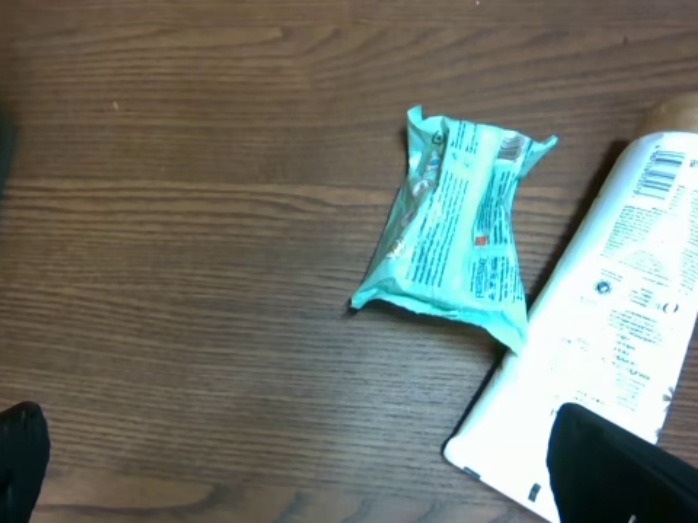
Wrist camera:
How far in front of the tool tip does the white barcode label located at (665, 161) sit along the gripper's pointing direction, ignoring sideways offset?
14.4 centimetres
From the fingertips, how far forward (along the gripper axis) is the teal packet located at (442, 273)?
12.3 centimetres
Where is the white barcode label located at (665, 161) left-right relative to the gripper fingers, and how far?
Right by 17.3 centimetres
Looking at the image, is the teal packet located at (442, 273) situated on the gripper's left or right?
Right
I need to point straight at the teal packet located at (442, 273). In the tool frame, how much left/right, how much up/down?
Right by 7.0 centimetres, then down by 2.8 centimetres
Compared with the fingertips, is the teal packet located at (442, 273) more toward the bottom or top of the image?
Top
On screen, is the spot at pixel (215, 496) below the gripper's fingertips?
Yes
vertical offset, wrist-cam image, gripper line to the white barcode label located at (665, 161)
Up by 1.9 centimetres
